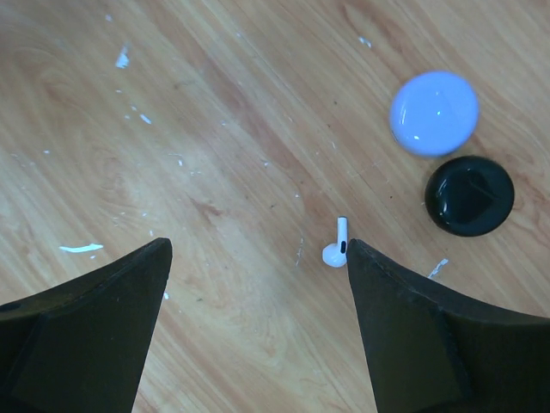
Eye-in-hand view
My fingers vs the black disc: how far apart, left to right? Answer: 12.1 cm to the right
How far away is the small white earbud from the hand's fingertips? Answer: 8.3 cm
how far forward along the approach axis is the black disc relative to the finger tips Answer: 4.8 cm
